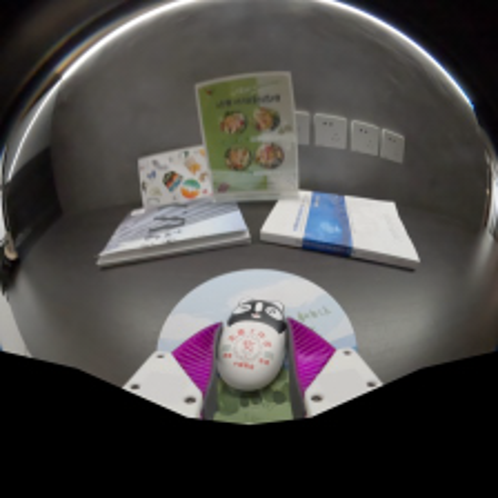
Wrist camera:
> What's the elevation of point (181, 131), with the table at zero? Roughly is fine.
204 mm
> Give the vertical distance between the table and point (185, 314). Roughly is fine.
0 mm
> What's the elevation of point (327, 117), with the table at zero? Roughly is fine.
229 mm
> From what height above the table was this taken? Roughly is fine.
192 mm
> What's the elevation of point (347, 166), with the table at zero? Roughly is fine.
98 mm
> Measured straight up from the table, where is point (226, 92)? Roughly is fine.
284 mm
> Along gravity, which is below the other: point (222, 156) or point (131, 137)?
Point (222, 156)
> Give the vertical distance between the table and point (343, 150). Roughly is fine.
141 mm
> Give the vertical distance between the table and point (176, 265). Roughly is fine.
0 mm
